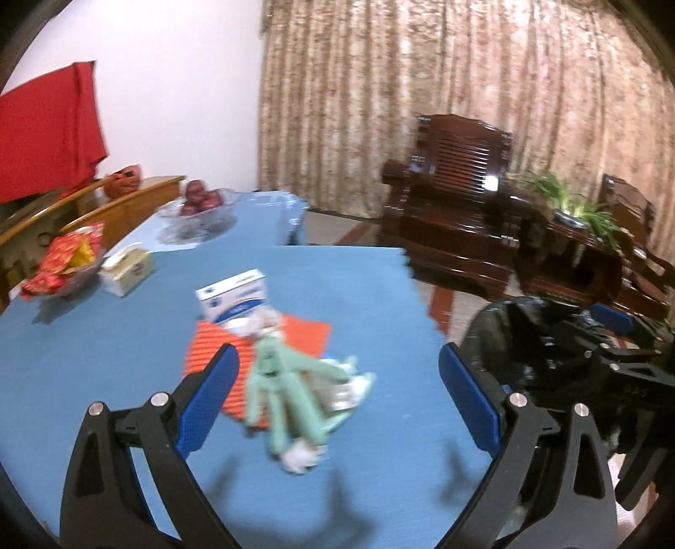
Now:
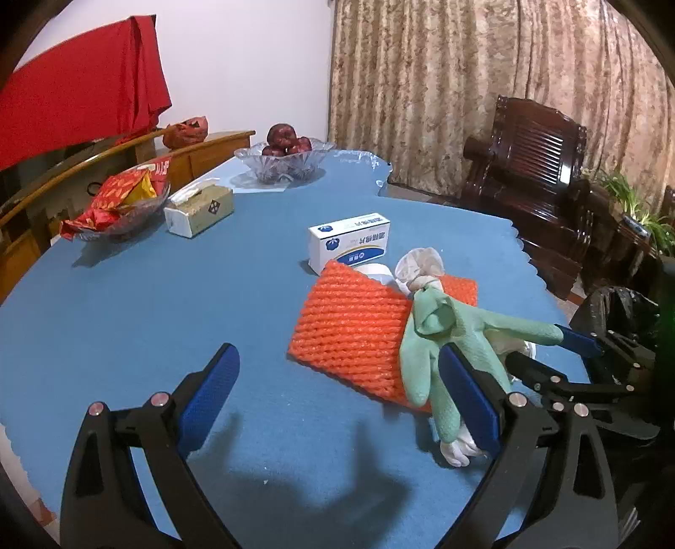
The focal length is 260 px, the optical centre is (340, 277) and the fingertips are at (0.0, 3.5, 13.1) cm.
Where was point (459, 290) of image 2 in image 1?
[304, 334]
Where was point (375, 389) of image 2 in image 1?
[236, 413]
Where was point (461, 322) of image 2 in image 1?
[282, 365]
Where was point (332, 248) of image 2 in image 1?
[216, 305]
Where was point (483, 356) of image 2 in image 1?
[293, 391]
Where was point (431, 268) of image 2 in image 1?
[269, 322]
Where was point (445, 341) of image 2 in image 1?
[274, 379]
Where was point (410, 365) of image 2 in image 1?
[249, 398]
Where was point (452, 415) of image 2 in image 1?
[276, 435]
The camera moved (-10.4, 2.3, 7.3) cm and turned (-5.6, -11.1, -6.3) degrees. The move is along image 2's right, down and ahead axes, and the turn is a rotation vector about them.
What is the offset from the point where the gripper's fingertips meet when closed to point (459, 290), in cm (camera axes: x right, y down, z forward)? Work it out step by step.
In image 1: (304, 334)
Lens distortion: too large to triangulate
Depth by eye: about 24.9 cm
Right of the camera: about 12.3 cm
Down from the camera: about 1.4 cm
Offset = (right, down, depth) - fingertips = (12.3, 1.4, 24.9) - (0.0, 3.5, 13.1) = (12.3, -2.1, 11.8) cm
Between the fingers? no
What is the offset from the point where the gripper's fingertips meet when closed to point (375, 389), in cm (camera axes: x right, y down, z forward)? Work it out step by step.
In image 1: (236, 413)
Lens distortion: too large to triangulate
Depth by eye: about 18.9 cm
Right of the camera: about 2.8 cm
Down from the camera: about 8.8 cm
Offset = (right, down, depth) - fingertips = (2.8, 8.8, 18.9) - (0.0, 3.5, 13.1) = (2.8, 5.3, 5.8) cm
Between the fingers? no
